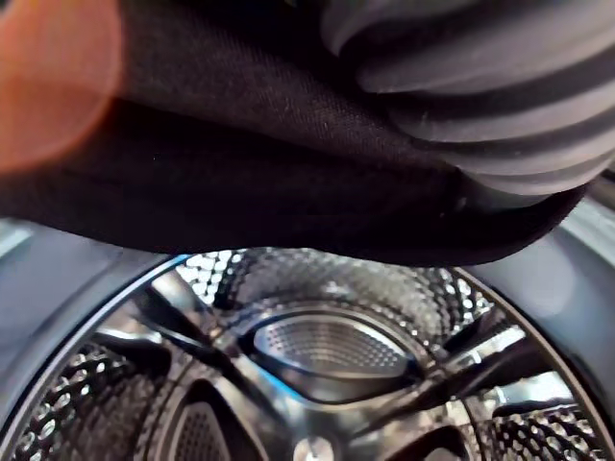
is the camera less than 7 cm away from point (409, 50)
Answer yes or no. Yes.
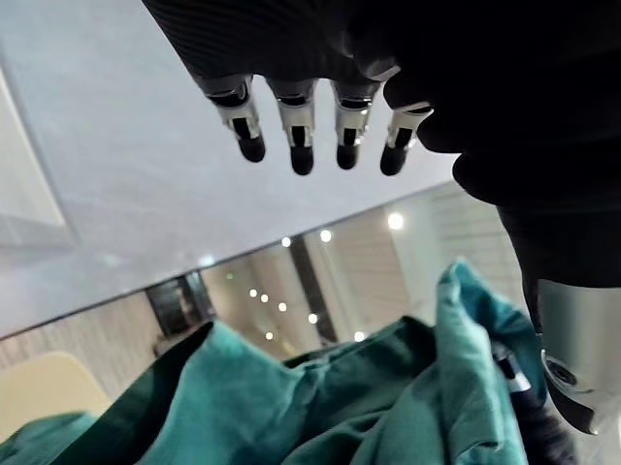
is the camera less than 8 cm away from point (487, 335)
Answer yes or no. No.
